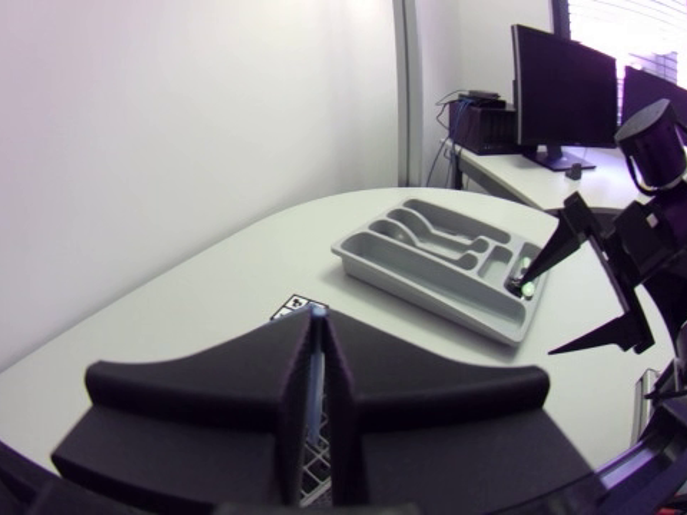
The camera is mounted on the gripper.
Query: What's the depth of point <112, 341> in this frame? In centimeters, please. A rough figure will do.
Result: Depth: 45 cm.
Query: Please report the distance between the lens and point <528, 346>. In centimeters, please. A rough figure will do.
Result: Point <528, 346> sits about 42 cm away.
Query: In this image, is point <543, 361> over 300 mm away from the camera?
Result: yes
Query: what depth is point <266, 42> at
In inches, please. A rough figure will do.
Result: Approximately 26 in.
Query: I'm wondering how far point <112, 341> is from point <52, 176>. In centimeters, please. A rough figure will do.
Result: My estimate is 31 cm.
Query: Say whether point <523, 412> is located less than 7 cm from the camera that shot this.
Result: yes
